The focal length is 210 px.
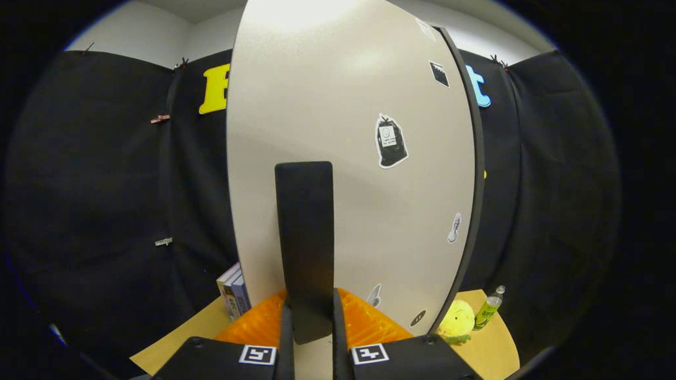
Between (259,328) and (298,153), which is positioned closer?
(259,328)

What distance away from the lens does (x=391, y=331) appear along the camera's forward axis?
3.24 inches

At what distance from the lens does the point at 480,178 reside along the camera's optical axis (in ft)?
0.867

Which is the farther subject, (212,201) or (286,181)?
(212,201)

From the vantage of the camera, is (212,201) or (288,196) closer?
(288,196)

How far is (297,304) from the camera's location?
0.361 feet

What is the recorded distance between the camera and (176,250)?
2.377ft

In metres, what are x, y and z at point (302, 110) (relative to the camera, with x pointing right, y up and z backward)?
(-0.023, 0.061, -0.133)

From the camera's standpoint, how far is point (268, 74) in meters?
0.117

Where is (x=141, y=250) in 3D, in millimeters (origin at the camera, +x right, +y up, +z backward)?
(-788, -268, -555)

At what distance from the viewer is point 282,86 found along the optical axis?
0.123m

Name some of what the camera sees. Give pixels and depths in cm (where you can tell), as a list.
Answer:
- small green bottle [489,309]
- white shoe cabinet door [362,175]
- wooden tabletop [492,352]
- tall black handle [304,221]: 10.9 cm
- yellow plush toy [456,320]

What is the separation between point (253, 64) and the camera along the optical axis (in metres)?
0.111

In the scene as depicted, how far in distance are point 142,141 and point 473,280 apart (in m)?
1.724

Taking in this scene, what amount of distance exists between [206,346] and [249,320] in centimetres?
3.9

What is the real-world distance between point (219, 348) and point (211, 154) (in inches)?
34.47

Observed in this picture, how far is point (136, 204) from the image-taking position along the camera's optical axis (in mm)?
567

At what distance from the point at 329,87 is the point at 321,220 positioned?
4.30 inches
